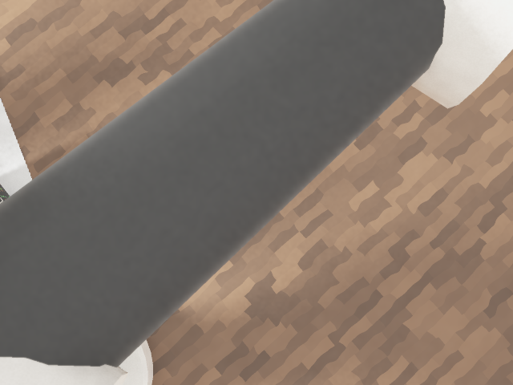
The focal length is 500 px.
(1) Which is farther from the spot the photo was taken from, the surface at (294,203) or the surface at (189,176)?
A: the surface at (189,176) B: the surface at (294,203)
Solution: B
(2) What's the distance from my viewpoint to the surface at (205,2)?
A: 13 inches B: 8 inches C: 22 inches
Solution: C
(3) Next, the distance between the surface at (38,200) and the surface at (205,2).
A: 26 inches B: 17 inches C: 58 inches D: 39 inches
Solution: B
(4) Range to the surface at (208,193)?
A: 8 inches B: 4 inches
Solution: A
